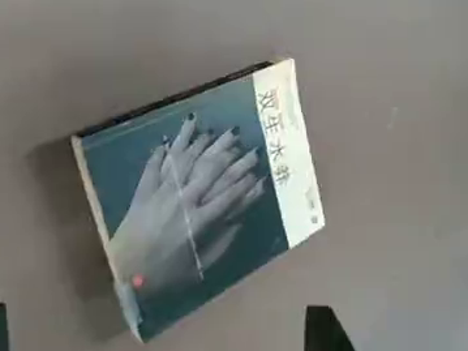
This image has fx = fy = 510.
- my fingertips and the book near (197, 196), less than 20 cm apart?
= no
